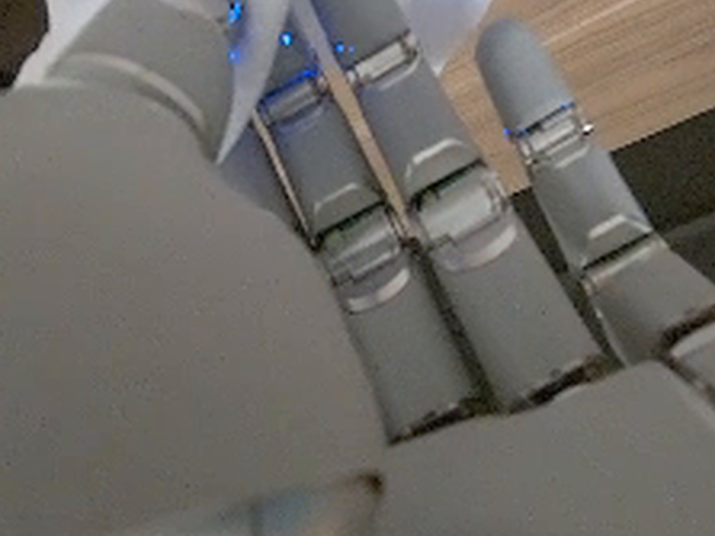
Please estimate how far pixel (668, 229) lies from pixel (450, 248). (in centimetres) 42.0 cm
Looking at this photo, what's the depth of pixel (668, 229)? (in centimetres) 48.3 cm
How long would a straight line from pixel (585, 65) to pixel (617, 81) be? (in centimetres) 3.6 cm
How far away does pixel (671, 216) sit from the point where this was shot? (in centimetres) 48.2 cm
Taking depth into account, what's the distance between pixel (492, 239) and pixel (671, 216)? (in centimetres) 41.9 cm
